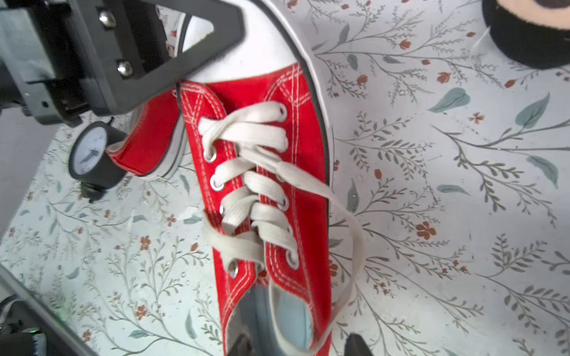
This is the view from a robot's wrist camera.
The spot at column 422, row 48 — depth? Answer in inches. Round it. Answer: Depth: 11 in.
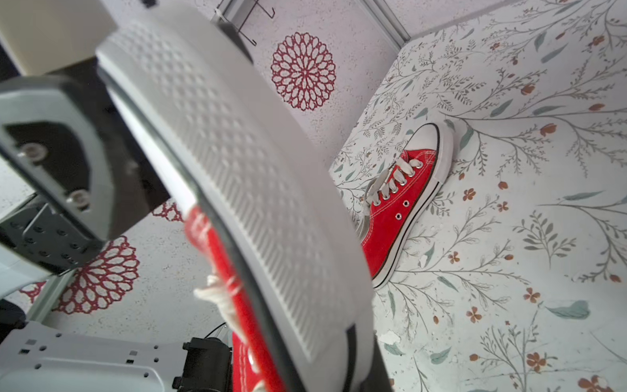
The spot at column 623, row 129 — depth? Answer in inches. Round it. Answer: Depth: 9 in.
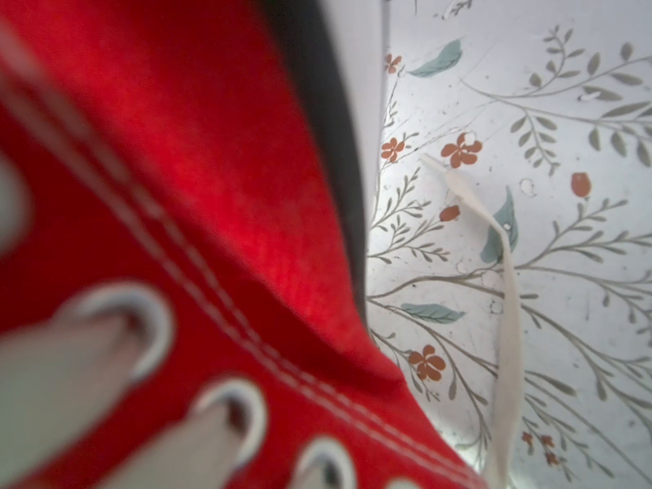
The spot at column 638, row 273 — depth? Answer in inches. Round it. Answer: Depth: 4 in.
